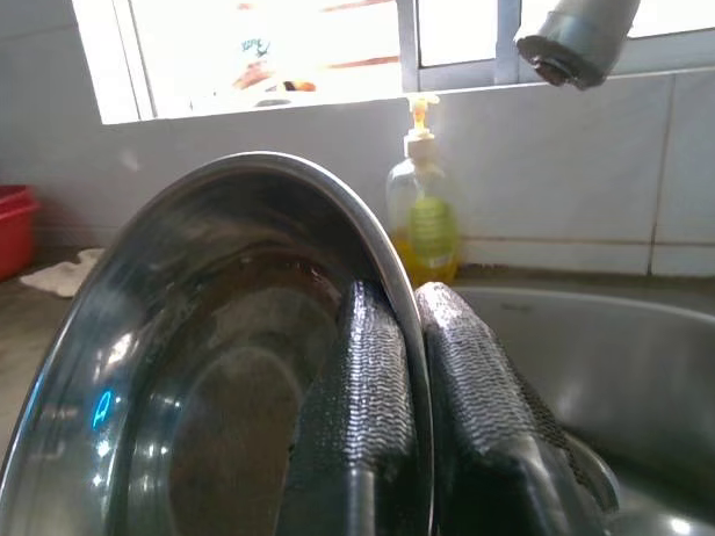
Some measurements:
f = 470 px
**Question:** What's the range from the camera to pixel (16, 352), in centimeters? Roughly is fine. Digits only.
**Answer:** 44

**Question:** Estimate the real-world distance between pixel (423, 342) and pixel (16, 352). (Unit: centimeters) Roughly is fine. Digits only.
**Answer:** 50

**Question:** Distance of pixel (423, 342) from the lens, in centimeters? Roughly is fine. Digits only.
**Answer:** 8

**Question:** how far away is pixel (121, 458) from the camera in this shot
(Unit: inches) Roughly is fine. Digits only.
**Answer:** 7

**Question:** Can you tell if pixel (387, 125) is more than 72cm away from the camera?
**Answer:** No.

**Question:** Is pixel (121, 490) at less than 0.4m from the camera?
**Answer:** Yes.

